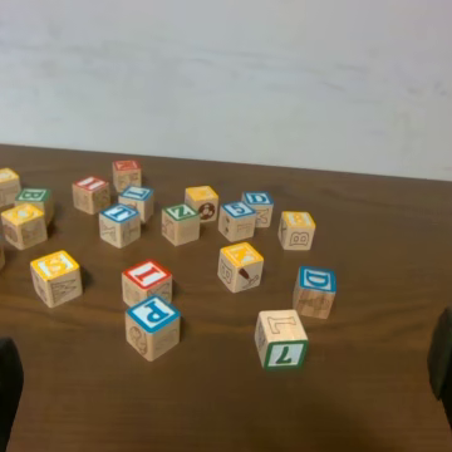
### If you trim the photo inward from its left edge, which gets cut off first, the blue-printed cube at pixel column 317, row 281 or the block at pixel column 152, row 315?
the block

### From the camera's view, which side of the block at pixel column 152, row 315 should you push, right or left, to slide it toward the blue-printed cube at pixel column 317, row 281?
left

